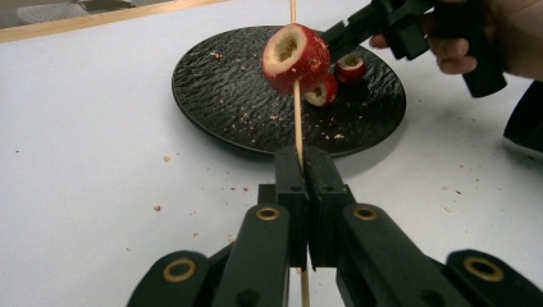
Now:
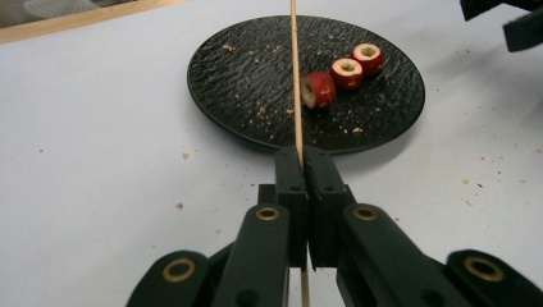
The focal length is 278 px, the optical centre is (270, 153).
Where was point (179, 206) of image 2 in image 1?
[157, 209]
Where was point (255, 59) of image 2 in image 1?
[241, 66]
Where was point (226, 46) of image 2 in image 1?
[213, 53]
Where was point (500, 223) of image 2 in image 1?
[477, 229]
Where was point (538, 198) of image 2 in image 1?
[513, 205]
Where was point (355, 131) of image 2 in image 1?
[337, 137]
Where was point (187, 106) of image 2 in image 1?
[170, 110]
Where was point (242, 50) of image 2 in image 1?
[229, 58]
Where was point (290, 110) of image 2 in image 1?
[273, 116]
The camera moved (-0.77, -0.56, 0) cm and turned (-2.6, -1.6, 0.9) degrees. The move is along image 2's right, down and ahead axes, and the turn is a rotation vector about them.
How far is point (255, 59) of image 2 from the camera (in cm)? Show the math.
Same point in image 1: (241, 66)
Lens distortion: small
Corrected for the turn = (241, 66) rotated by (2.6, 1.6, -0.9) degrees = (247, 53)
Disparity in x = 247 - 255 = -8 px, too small to triangulate
Depth ≈ 27.5 cm
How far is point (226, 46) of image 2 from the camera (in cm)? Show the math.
Same point in image 1: (213, 53)
Lens distortion: small
Corrected for the turn = (213, 53) rotated by (2.6, 1.6, -0.9) degrees = (218, 40)
Disparity in x = 218 - 226 = -8 px, too small to triangulate
Depth ≈ 27.6 cm
